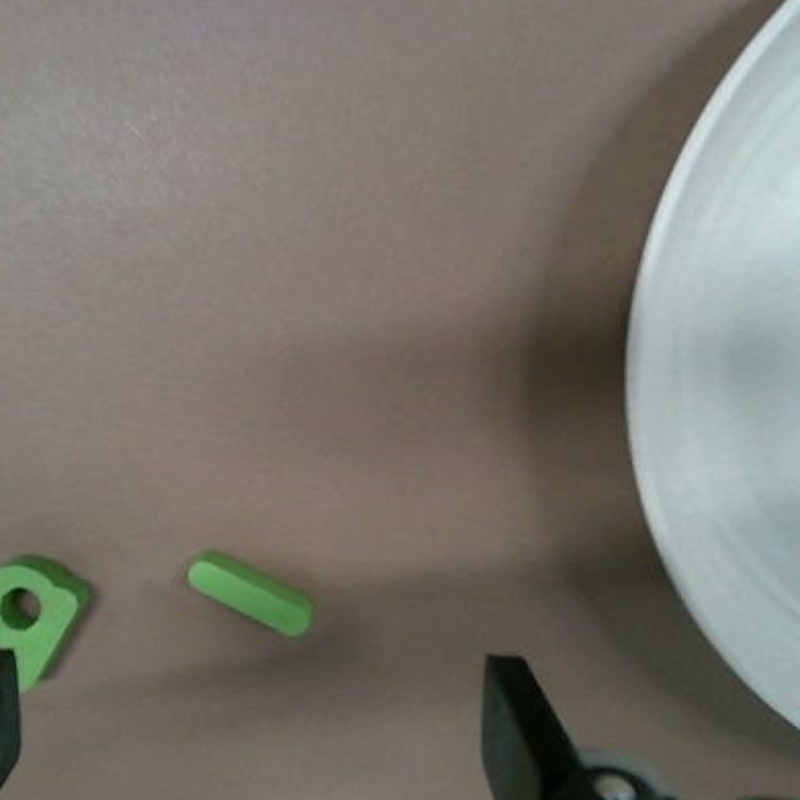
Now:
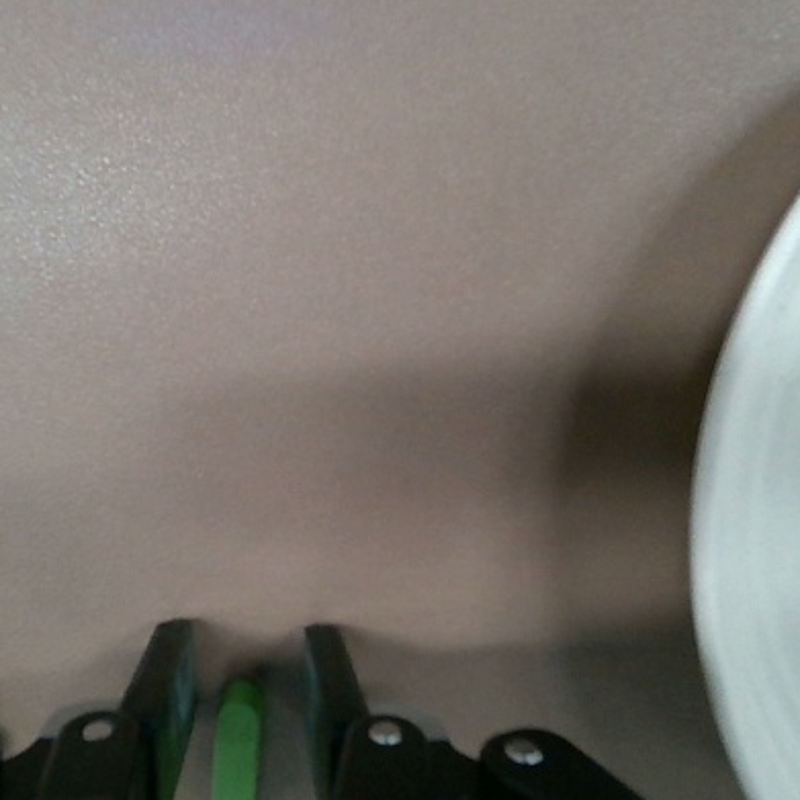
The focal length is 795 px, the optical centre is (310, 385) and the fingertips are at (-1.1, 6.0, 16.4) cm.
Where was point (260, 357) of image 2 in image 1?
[286, 273]
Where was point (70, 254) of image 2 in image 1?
[128, 197]
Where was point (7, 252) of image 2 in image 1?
[76, 198]
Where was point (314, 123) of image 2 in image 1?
[320, 79]
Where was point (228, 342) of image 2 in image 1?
[259, 261]
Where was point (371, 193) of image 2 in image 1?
[370, 134]
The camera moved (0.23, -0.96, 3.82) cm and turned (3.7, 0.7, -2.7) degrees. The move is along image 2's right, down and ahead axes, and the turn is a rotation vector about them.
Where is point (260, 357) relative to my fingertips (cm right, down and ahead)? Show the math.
Match in image 1: (286, 273)
Lens distortion: small
With the camera's turn undone = (286, 273) rotated by (-3.7, -0.7, 2.7) degrees = (281, 324)
Parallax in y = 324 - 357 = -33 px
Pixels from centre = 324 - 385 = -61 px
Depth = (focal length · move down - pixels from centre · move ahead) / parallax = (795 · (-0.96) - (-61) · 3.82) / (-33) = (-763.2 - (-233.02)) / (-33) = -530.18 / (-33) = 16.1 cm
Right of the camera = (x - centre x) · depth / focal length = (260 - 310) · 16.1 / 795 = -1.0 cm
Down from the camera = (y - centre y) · depth / focal length = (357 - 385) · 16.1 / 795 = -0.6 cm
Offset = (right, down, depth) - fingertips = (-1.0, -0.6, 16.1) - (-1.1, 6.0, 16.4) = (0.1, -6.6, -0.3) cm
Would closing now pinch that exact spot? no
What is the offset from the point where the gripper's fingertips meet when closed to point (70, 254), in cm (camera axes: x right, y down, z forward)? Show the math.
Match in image 1: (128, 197)
Lens distortion: small
With the camera's turn undone = (128, 197) rotated by (-3.7, -0.7, 2.7) degrees = (128, 242)
Parallax in x = 128 - 70 = 58 px
Pixels from centre = 128 - 310 = -182 px
Depth = (focal length · move right - pixels from centre · move ahead) / parallax = (795 · 0.23 - (-182) · 3.82) / 58 = (182.85 - (-695.24)) / 58 = 878.09 / 58 = 15.1 cm
Right of the camera = (x - centre x) · depth / focal length = (70 - 310) · 15.1 / 795 = -4.6 cm
Down from the camera = (y - centre y) · depth / focal length = (254 - 385) · 15.1 / 795 = -2.5 cm
Offset = (right, down, depth) - fingertips = (-4.6, -2.5, 15.1) - (-1.1, 6.0, 16.4) = (-3.5, -8.5, -1.3) cm
Would closing now pinch that exact spot? no
